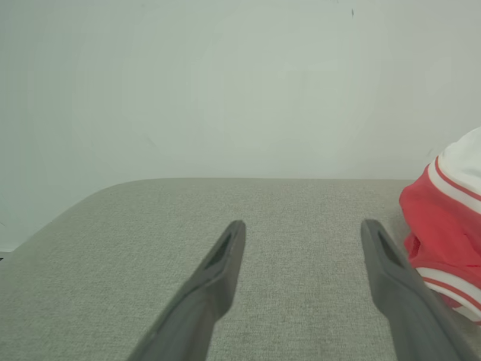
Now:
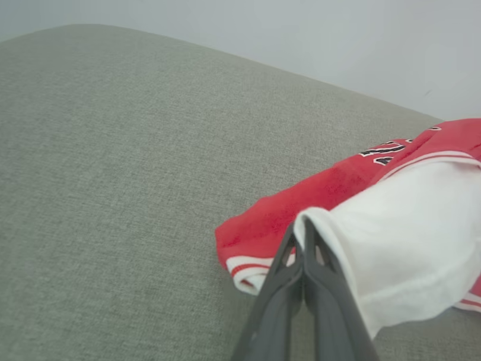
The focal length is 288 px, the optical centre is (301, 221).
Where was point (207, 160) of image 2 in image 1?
[229, 321]
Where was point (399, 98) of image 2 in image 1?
[401, 166]
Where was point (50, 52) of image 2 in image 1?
[85, 233]
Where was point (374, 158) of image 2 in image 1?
hidden
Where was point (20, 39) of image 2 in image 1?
[60, 224]
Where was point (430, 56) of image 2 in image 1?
[419, 123]
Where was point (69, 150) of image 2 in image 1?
[109, 345]
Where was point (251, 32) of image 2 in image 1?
[252, 149]
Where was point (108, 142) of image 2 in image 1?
[141, 326]
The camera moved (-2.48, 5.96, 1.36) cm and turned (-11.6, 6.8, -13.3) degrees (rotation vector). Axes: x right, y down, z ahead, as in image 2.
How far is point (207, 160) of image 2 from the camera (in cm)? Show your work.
Match in image 1: (229, 321)
Lens distortion: small
Without the rotation = (229, 321) rotated by (11.6, -6.8, 13.3) degrees = (181, 240)
Shift in y = 240 - 160 = 80 px
Pixels from centre = 240 - 221 = 19 px
Depth = (focal length × move down - pixels from centre × move ahead) / shift = (288 × 5.96 - 19 × 1.36) / 80 = (1716.48 - 25.84) / 80 = 1690.64 / 80 = 21.1 cm
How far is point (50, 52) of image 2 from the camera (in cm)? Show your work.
Match in image 1: (85, 233)
Lens distortion: too large to triangulate
Depth ≈ 27.6 cm
